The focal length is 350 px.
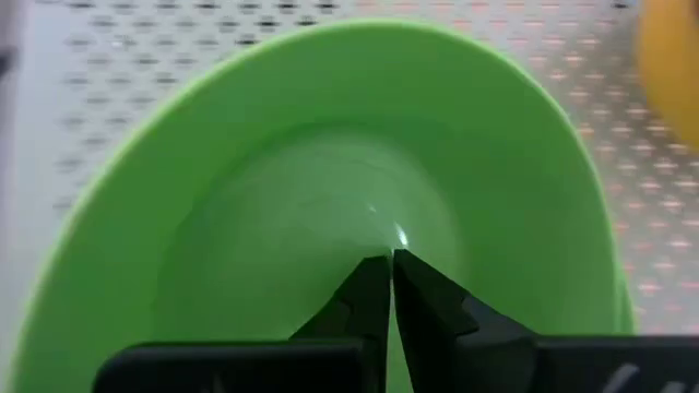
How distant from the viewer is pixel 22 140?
123 mm

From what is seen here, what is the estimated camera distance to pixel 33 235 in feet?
0.391

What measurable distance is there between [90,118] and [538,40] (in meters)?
0.177

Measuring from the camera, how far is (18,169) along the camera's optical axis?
0.121m

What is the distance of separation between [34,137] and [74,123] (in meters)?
0.014

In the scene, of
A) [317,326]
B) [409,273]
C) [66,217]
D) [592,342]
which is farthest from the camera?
[66,217]

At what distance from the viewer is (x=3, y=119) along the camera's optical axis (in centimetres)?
12.3

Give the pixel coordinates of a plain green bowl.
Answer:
(273, 164)

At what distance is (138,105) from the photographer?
12.7 cm

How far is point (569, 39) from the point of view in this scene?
0.152m

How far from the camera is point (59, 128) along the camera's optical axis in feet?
0.407

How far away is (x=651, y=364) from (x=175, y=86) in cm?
14.7

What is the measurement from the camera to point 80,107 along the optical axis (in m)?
0.125

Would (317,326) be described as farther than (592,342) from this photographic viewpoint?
Yes

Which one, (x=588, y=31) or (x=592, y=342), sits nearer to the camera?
(x=592, y=342)

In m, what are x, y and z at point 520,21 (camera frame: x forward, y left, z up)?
(0.147, -0.070, 0.075)

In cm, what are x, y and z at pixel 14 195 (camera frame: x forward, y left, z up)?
(12.0, 11.6, 0.1)
